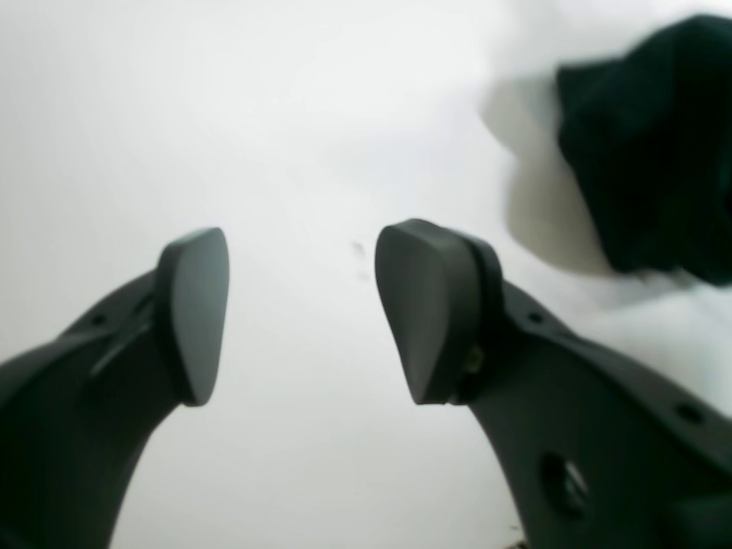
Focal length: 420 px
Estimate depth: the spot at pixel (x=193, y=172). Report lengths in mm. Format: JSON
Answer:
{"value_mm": 216}
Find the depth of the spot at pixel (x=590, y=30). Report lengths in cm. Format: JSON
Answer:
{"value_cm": 30.8}
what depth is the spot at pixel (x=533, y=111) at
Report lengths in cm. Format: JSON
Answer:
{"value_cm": 28.6}
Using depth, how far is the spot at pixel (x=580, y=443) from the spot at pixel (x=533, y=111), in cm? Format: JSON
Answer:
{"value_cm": 26.6}
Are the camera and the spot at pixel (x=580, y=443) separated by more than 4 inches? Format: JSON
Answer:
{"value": false}
